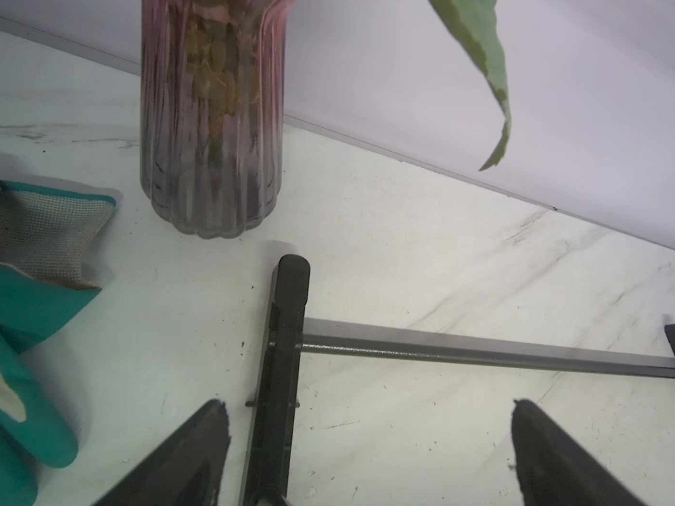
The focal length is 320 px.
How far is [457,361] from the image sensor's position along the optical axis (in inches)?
12.15

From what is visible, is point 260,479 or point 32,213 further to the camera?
point 32,213

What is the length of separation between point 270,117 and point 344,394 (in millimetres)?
203

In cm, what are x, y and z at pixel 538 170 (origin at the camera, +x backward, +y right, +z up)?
(-41.8, 28.3, 10.8)

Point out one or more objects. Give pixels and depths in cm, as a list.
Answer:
- ribbed purple vase (212,126): 18.9 cm

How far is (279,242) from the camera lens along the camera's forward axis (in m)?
0.30

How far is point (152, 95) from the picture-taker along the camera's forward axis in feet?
0.58

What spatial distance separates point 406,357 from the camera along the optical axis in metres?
0.29

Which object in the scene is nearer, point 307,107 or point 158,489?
point 158,489

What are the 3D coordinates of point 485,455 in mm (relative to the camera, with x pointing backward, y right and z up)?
(-284, 134, -170)

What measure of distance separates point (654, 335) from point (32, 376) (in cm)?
66.4

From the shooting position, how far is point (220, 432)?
93 mm

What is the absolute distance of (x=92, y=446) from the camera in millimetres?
217

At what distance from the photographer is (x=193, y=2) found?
0.13 meters

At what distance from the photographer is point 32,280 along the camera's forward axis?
0.657 ft

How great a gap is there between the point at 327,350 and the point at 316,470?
7.8cm

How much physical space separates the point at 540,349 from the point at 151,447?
368 millimetres

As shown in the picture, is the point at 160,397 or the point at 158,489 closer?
the point at 158,489
